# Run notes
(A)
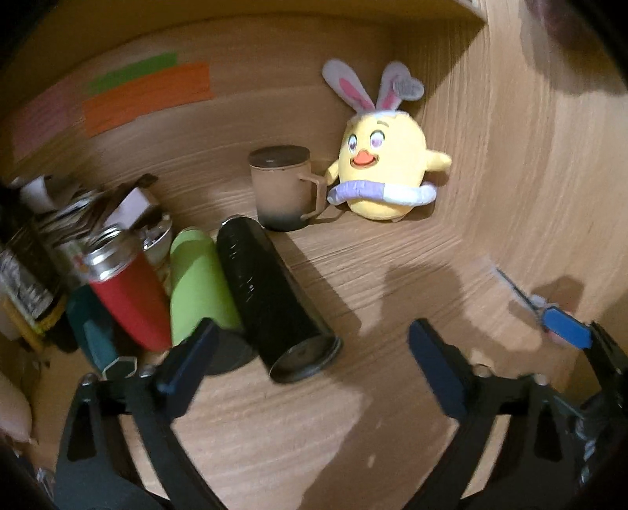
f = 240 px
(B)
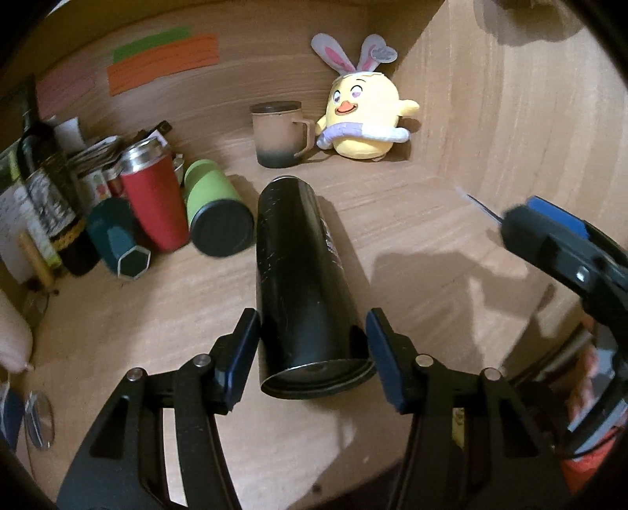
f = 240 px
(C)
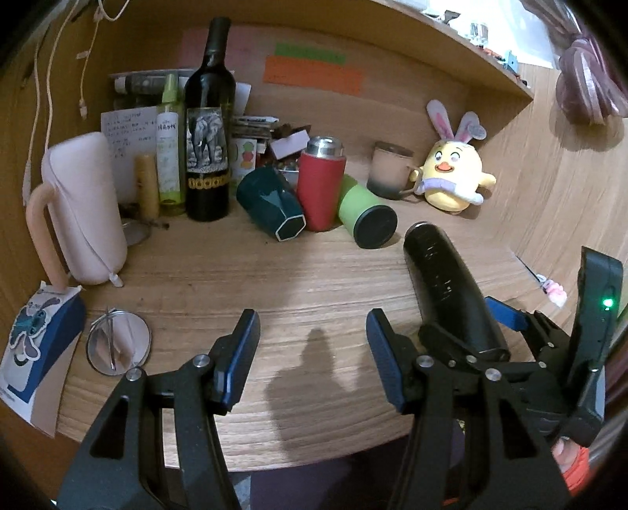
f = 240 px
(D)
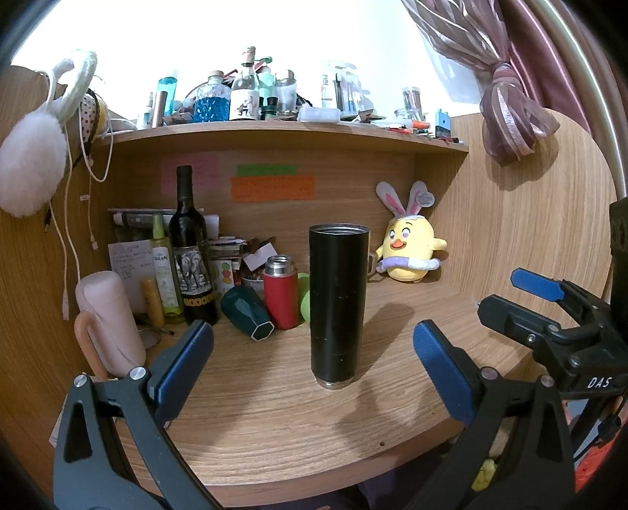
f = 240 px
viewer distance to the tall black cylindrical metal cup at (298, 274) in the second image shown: 13.5 centimetres
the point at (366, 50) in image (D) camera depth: 53.1 centimetres
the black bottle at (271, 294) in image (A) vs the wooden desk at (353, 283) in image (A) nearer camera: the black bottle
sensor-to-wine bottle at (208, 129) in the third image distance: 24.9 centimetres
